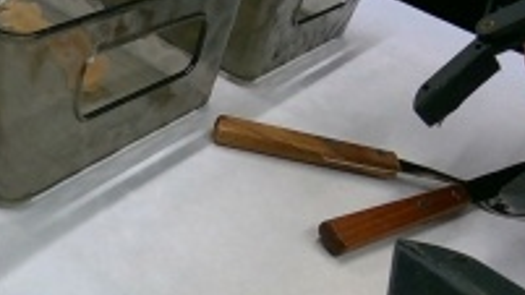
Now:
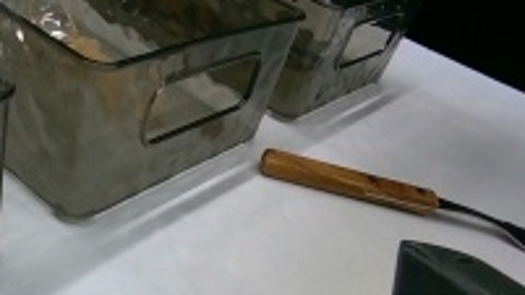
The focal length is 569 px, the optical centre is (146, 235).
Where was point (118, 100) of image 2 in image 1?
[43, 74]
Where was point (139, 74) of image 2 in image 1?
[66, 44]
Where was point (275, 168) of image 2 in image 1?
[229, 136]
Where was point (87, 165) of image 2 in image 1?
[16, 146]
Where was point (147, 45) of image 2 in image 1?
[93, 6]
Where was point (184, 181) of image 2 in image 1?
[131, 154]
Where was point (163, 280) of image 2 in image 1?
[105, 265]
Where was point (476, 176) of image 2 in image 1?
[441, 133]
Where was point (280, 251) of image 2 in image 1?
[233, 226]
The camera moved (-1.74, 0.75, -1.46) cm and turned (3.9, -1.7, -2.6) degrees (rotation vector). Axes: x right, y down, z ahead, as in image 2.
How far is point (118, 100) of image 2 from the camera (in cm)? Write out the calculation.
Same point in image 1: (43, 74)
Lens distortion: small
Corrected for the turn = (43, 74) rotated by (-3.9, 1.7, 2.6) degrees = (68, 112)
Disparity in x = 68 - 118 = -50 px
Pixels from centre = 68 - 146 = -78 px
Depth = (focal length * move right - pixels from centre * move ahead) / disparity = (569 * (-1.74) - (-78) * (-1.46)) / (-50) = (-990.06 - 113.88) / (-50) = -1103.94 / (-50) = 22.1 cm
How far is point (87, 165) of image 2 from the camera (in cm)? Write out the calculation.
Same point in image 1: (16, 146)
Lens distortion: small
Corrected for the turn = (16, 146) rotated by (-3.9, 1.7, 2.6) degrees = (38, 180)
Disparity in x = 38 - 87 = -49 px
Pixels from centre = 38 - 146 = -108 px
Depth = (focal length * move right - pixels from centre * move ahead) / disparity = (569 * (-1.74) - (-108) * (-1.46)) / (-49) = (-990.06 - 157.68) / (-49) = -1147.74 / (-49) = 23.4 cm
